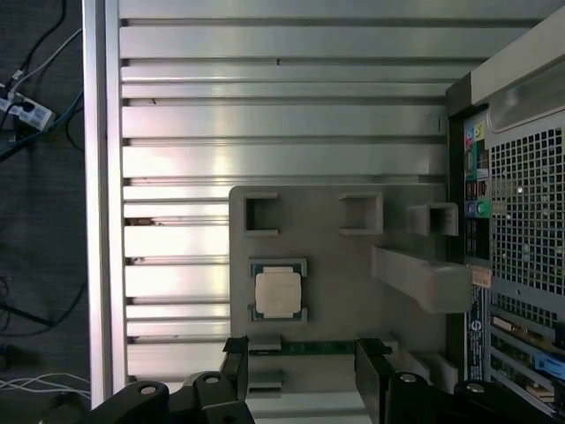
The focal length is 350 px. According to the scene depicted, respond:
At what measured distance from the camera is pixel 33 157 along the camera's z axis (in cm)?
113.7

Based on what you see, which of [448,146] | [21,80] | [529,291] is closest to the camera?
[529,291]

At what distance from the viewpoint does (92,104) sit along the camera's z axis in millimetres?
343

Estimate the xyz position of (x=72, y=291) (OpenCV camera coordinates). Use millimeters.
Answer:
(-696, 251, 1150)

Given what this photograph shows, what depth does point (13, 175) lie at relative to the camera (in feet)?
3.734

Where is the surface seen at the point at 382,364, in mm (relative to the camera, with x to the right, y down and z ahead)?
(35, 51, 120)

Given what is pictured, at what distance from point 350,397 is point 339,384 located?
22mm

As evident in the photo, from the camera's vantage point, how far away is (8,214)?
3.748 feet

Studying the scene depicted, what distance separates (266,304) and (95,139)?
9.17 inches

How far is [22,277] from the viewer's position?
1148mm

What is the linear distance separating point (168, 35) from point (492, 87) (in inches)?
11.79

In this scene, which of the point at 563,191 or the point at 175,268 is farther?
the point at 175,268

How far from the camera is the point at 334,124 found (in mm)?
352

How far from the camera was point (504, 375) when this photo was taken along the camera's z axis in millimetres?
310

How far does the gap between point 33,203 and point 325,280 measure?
1.182m

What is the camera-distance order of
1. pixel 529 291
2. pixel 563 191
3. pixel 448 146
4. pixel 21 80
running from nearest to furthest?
pixel 563 191 < pixel 529 291 < pixel 448 146 < pixel 21 80

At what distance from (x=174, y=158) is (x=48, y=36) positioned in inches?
45.64

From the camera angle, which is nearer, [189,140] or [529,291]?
[529,291]

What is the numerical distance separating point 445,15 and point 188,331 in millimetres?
414

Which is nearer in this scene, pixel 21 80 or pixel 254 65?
pixel 254 65

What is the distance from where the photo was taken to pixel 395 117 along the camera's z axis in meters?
0.353

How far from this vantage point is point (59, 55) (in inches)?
44.87

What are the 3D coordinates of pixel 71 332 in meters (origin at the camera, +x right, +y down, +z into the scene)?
(-0.703, 0.388, 1.155)
